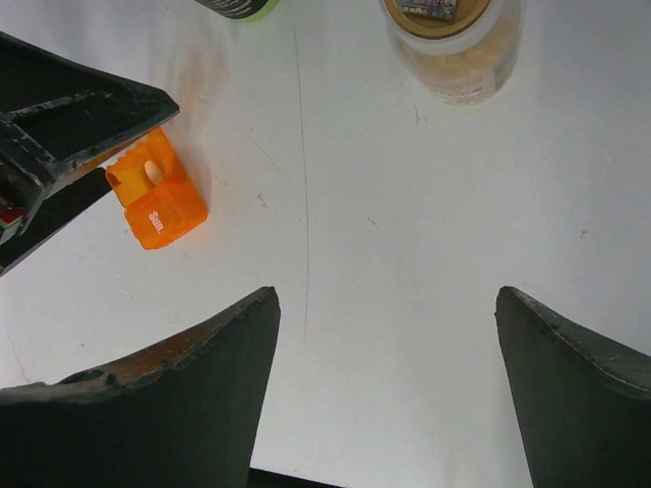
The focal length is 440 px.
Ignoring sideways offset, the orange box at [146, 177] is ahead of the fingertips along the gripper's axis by 11.6 cm.
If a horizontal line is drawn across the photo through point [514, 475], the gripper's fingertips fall above it.
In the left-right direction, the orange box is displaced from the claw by 14.6 cm to the left.
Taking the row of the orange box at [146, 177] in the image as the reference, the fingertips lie below it.
